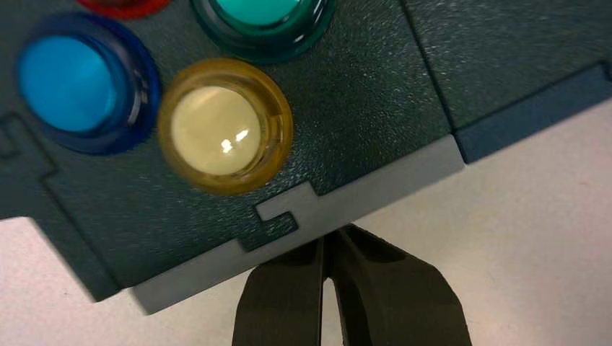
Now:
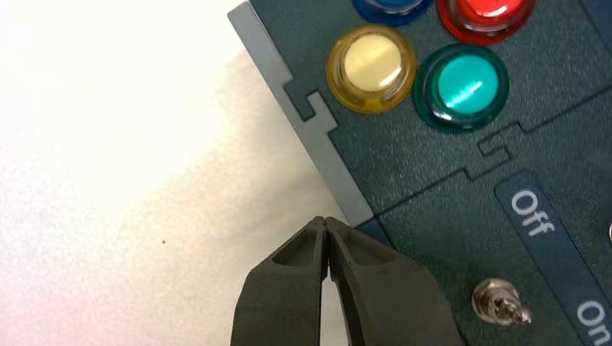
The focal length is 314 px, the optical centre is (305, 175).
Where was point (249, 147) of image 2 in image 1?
out of view
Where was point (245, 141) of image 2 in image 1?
out of view
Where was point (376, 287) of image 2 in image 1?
on the gripper
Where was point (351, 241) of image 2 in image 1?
on the gripper
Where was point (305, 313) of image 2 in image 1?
on the gripper
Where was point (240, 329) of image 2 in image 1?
on the gripper
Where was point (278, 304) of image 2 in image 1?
on the gripper
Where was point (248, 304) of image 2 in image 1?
on the gripper
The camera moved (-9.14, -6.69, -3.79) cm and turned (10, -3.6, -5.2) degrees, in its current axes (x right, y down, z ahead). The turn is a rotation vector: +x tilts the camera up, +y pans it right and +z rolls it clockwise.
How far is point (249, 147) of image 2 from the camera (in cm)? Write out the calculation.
Same point in image 1: out of view, so can't triangulate
Depth ≈ 20.8 cm
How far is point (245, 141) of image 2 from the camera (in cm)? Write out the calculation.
Same point in image 1: out of view, so can't triangulate
Depth ≈ 20.8 cm
